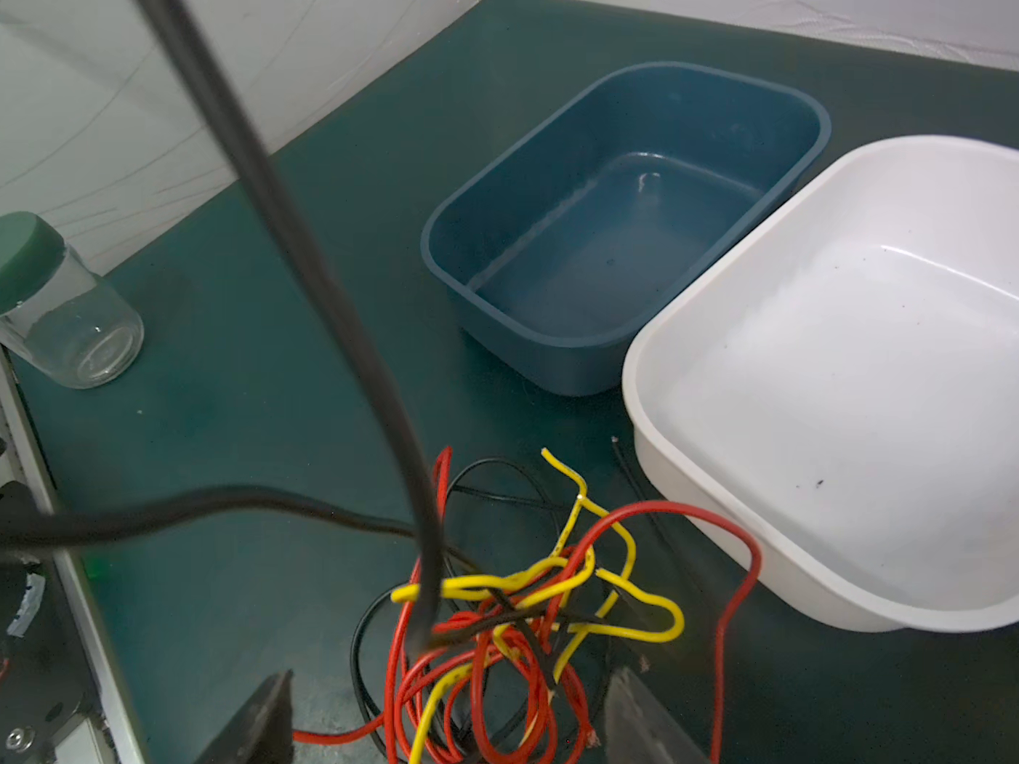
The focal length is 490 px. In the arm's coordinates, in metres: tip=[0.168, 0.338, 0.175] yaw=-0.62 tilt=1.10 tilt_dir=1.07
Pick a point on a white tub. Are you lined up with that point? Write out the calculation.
White tub: pixel (871, 389)
Spot straight below the gripper: (512, 745)
Error right in the picture ≈ 0.205 m
Error up in the picture ≈ 0.151 m
Picture right, in the arm's axes = (cos(yaw), sin(yaw)) = (cos(-0.62), sin(-0.62)) = (0.814, -0.581)
Picture up, in the arm's axes = (-sin(yaw), cos(yaw)) = (0.581, 0.814)
Move = error right * picture right + error up * picture up = 0.205 * (0.814, -0.581) + 0.151 * (0.581, 0.814) = (0.255, 0.004) m
New position = tip + move = (0.168, 0.338) + (0.255, 0.004) = (0.423, 0.342) m
Length of the move = sqrt(0.255^2 + 0.004^2) = 0.255 m
Lined up (within 0.02 m)? 0.255 >= 0.02, so no
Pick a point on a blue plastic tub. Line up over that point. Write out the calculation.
Blue plastic tub: pixel (581, 231)
Spot straight below the gripper: (512, 745)
Error right in the picture ≈ 0.077 m
Error up in the picture ≈ 0.317 m
Picture right, in the arm's axes = (cos(yaw), sin(yaw)) = (cos(-0.62), sin(-0.62)) = (0.814, -0.581)
Picture up, in the arm's axes = (-sin(yaw), cos(yaw)) = (0.581, 0.814)
Move = error right * picture right + error up * picture up = 0.077 * (0.814, -0.581) + 0.317 * (0.581, 0.814) = (0.247, 0.213) m
New position = tip + move = (0.168, 0.338) + (0.247, 0.213) = (0.415, 0.551) m
Length of the move = sqrt(0.247^2 + 0.213^2) = 0.326 m
Lined up before the move (within 0.02 m)? 0.326 >= 0.02, so no
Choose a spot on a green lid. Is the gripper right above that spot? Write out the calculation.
Green lid: pixel (9, 256)
Spot straight below the gripper: (512, 745)
Error right in the picture ≈ -0.312 m
Error up in the picture ≈ 0.270 m
Picture right, in the arm's axes = (cos(yaw), sin(yaw)) = (cos(-0.62), sin(-0.62)) = (0.814, -0.581)
Picture up, in the arm's axes = (-sin(yaw), cos(yaw)) = (0.581, 0.814)
Move = error right * picture right + error up * picture up = -0.312 * (0.814, -0.581) + 0.270 * (0.581, 0.814) = (-0.097, 0.401) m
New position = tip + move = (0.168, 0.338) + (-0.097, 0.401) = (0.071, 0.739) m
Length of the move = sqrt((-0.097)^2 + 0.401^2) = 0.413 m
Lined up (within 0.02 m)? 0.413 >= 0.02, so no
